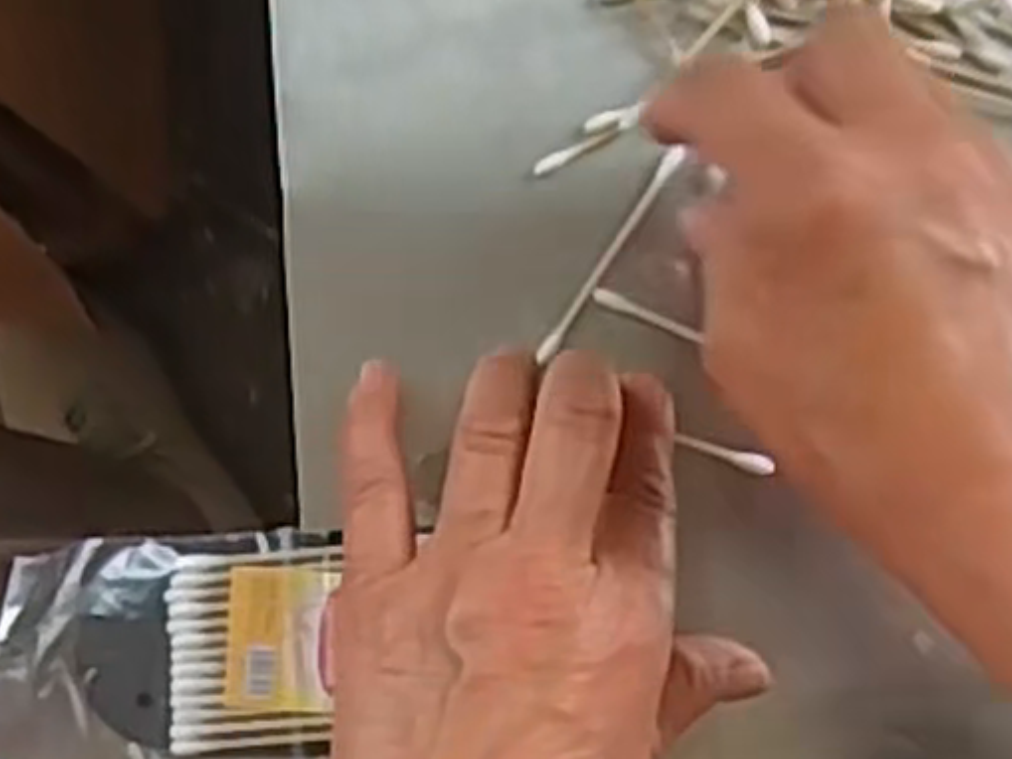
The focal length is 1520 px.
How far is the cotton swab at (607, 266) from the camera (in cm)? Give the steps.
Edge pixels: (682, 147), (536, 366)
Physical size ≈ 7.3 cm
Size in the image = sqrt((682 - 536)^2 + (366 - 147)^2) = 263 px
Distance = focal length * physical size / size in the image = 1520 * 7.3 / 263 = 42.2 cm
